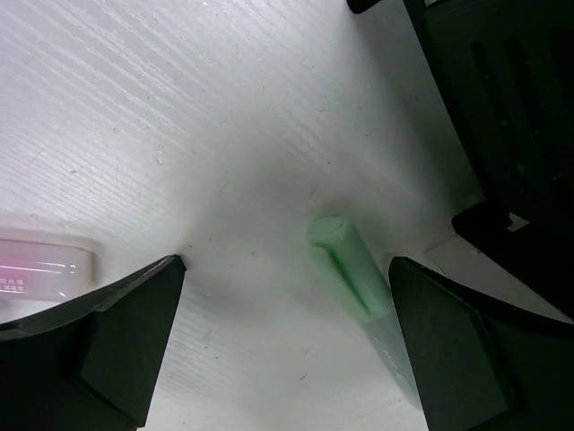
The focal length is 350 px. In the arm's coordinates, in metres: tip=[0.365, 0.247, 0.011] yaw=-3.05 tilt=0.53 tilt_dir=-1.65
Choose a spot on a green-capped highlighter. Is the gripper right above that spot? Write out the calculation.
Green-capped highlighter: pixel (339, 251)
Spot straight below the gripper: (283, 260)
Offset right in the image ≈ 0.020 m
Offset up in the image ≈ 0.012 m
Image right, in the arm's axes = (cos(yaw), sin(yaw)) = (cos(-3.05), sin(-3.05)) = (-0.996, -0.091)
Image up, in the arm's axes = (-sin(yaw), cos(yaw)) = (0.091, -0.996)
Move = offset right * image right + offset up * image up = 0.020 * (-0.996, -0.091) + 0.012 * (0.091, -0.996) = (-0.019, -0.014) m
Goal = tip + move = (0.365, 0.247) + (-0.019, -0.014) = (0.346, 0.233) m
Length of the move = sqrt((-0.019)^2 + (-0.014)^2) = 0.024 m
Lined up (within 0.02 m)? 0.024 >= 0.02, so no
